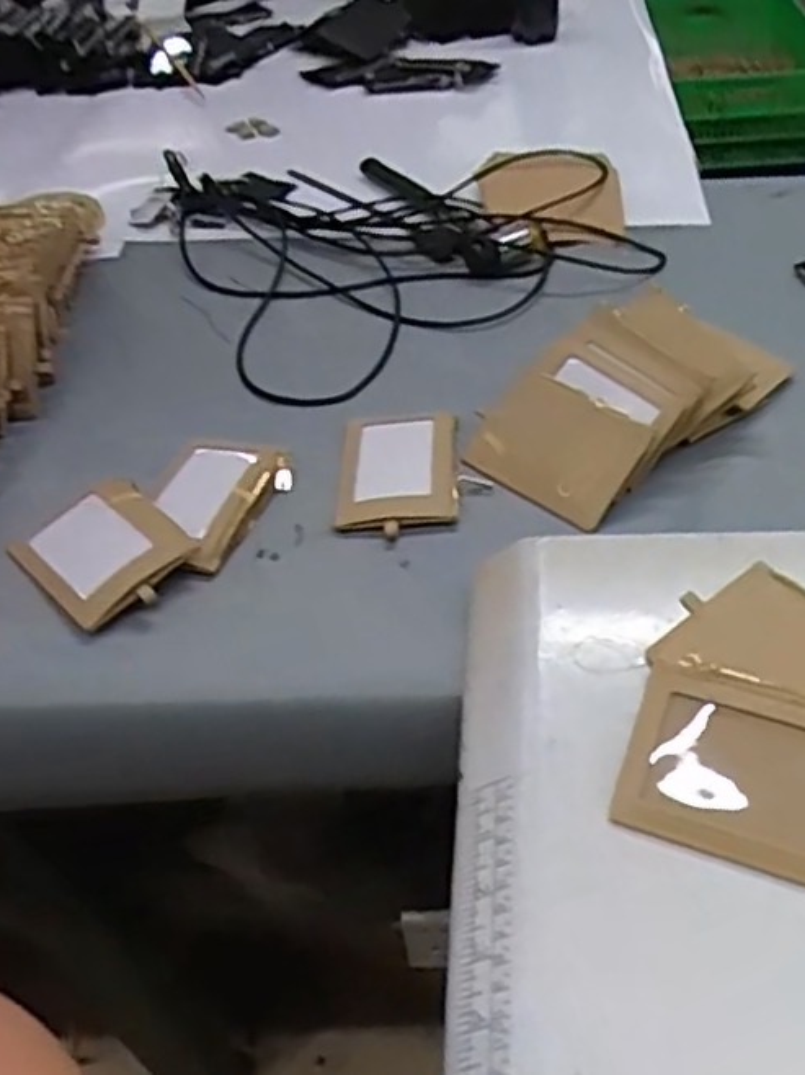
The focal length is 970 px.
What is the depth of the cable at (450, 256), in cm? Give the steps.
Opposite edges: (177, 252), (666, 256)
Actual size: about 42.2 cm
Size in the image = sqrt((666 - 177)^2 + (256 - 252)^2) = 489 px
Distance from the camera = focal length * actual size / size in the image = 970 * 42.2 / 489 = 83.7 cm
